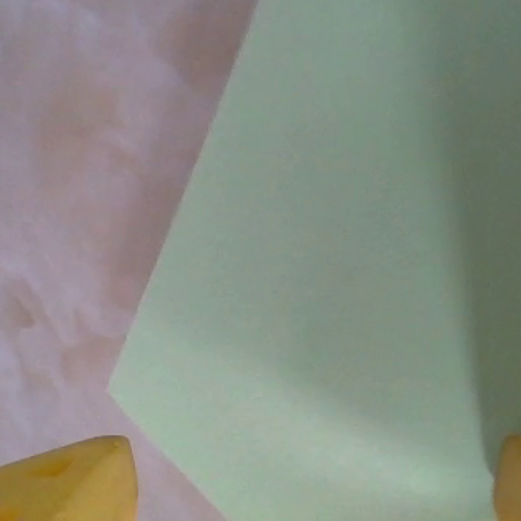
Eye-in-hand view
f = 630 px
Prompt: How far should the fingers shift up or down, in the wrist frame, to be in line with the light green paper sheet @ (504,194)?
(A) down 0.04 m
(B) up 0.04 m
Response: B

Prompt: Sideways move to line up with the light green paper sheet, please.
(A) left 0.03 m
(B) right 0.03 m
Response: B

